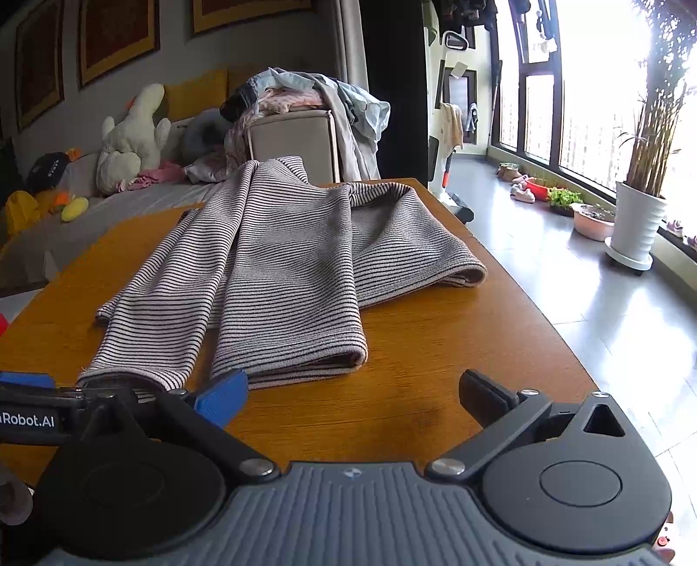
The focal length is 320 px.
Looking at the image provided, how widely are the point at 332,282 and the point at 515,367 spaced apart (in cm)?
13.5

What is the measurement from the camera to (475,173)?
9.686 feet

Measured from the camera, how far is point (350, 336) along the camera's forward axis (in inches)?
6.98

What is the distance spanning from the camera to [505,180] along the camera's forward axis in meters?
2.710

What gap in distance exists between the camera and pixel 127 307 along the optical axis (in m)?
0.220

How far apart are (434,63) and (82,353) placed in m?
1.795

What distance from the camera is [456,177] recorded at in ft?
9.054

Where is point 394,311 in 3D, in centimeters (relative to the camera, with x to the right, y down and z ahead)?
(3.0, 1.2, 23.0)

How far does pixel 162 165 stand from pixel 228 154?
650 mm

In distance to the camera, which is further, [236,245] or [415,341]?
[236,245]

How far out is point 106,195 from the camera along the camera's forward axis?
4.479 ft

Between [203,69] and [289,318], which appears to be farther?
[203,69]

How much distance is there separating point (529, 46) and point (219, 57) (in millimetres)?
2877

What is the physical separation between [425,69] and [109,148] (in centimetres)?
162.8

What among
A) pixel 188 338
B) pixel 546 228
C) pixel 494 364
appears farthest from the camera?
pixel 546 228

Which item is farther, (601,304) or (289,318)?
(601,304)

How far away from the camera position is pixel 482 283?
0.831ft

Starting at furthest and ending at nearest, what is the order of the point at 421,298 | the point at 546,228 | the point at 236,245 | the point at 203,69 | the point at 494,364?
the point at 546,228 → the point at 203,69 → the point at 236,245 → the point at 421,298 → the point at 494,364

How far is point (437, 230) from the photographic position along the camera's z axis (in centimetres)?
29.6

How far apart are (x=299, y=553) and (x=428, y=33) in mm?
1722

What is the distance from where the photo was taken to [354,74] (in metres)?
1.056

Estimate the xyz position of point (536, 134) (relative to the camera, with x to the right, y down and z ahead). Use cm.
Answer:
(188.0, -162.5, 263.1)

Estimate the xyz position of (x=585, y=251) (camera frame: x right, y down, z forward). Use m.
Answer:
(1.291, -0.234, 1.447)
